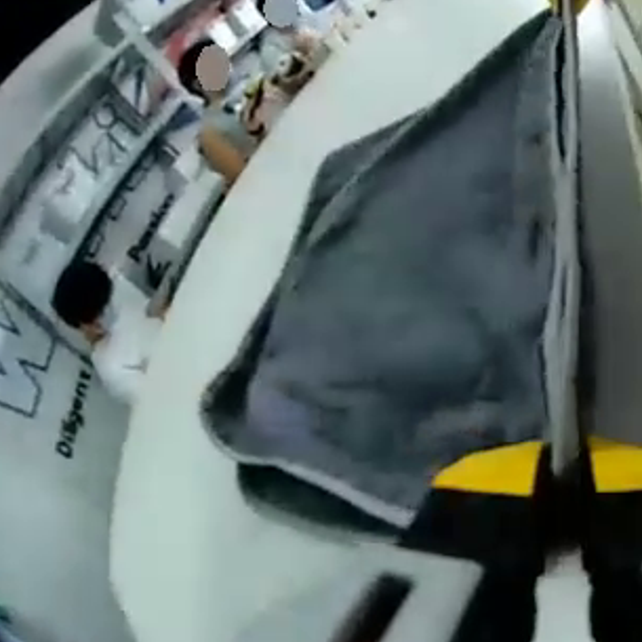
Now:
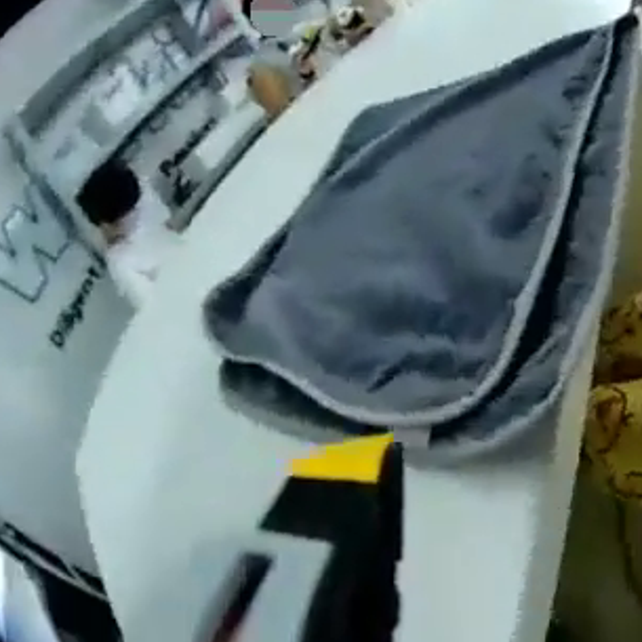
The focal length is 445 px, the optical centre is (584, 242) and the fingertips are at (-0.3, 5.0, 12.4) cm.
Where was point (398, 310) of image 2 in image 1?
[419, 376]
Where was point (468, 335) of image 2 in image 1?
[512, 395]
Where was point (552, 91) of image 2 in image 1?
[520, 95]
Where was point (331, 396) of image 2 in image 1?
[370, 495]
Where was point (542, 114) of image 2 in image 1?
[515, 123]
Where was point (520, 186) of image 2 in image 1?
[516, 205]
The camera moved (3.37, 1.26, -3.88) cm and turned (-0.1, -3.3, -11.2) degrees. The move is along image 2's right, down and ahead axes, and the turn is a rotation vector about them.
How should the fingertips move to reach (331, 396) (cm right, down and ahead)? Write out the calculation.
Same point in image 1: (370, 495)
Lens distortion: too large to triangulate
Depth by eye ≈ 18.4 cm
Right of the camera ≈ -12.5 cm
Down from the camera ≈ 7.6 cm
Offset = (right, down, depth) - fingertips = (-12.5, 7.6, 18.4) - (-0.3, 5.0, 12.4) = (-12.2, 2.6, 6.0) cm
Between the fingers? no
